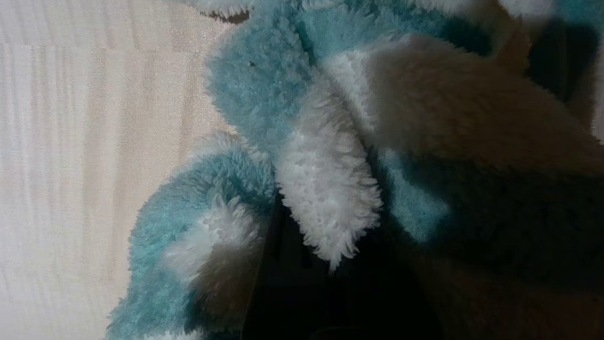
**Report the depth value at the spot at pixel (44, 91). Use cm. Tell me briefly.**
Close to 18.5 cm.

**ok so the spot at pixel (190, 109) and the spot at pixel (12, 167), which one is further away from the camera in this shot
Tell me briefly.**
Looks like the spot at pixel (12, 167).

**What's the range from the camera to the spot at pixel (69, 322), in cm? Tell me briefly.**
The spot at pixel (69, 322) sits about 21.6 cm away.

